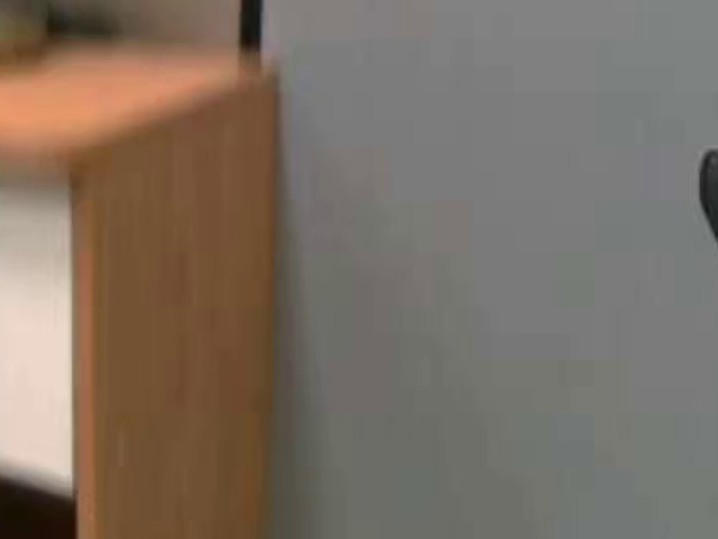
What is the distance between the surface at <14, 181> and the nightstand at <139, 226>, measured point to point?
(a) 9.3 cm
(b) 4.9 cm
a
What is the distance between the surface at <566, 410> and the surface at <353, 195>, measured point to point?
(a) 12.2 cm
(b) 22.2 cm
b
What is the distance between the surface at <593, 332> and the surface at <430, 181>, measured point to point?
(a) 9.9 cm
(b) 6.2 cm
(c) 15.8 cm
c
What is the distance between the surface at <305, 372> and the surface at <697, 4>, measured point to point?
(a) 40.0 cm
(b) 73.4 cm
a
